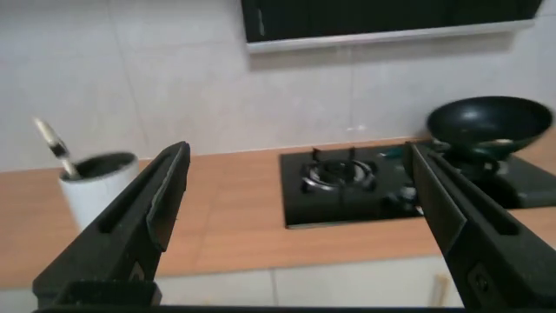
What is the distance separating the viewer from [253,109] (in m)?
1.048

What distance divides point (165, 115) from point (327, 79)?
2.001ft

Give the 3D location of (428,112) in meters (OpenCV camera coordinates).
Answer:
(0.582, -0.168, 1.078)

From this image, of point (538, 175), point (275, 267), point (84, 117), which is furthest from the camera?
point (84, 117)

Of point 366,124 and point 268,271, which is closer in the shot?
point 268,271

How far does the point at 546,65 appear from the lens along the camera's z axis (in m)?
1.022

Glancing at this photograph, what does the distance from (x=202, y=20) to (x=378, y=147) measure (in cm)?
74.5

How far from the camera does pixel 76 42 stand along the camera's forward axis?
0.936m

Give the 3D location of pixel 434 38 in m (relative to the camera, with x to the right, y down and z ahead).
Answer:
(0.548, -0.408, 0.972)

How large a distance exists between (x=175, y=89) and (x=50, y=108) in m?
0.474

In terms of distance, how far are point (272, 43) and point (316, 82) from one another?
0.230m

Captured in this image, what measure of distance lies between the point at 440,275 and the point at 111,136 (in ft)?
3.780

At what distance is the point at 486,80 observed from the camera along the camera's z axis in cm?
103.9

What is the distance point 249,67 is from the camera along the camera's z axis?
0.983 meters

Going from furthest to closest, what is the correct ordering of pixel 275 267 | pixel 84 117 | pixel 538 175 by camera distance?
pixel 84 117 → pixel 538 175 → pixel 275 267

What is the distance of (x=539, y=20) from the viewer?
95.4cm

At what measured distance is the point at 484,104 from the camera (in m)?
0.935

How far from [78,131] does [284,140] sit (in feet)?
2.585

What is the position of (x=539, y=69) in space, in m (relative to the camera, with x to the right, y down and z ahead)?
(0.961, -0.319, 1.024)

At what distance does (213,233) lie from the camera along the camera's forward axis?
0.662 meters

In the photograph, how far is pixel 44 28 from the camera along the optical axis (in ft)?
3.007

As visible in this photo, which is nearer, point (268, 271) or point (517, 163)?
point (268, 271)

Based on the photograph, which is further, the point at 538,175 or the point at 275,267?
the point at 538,175
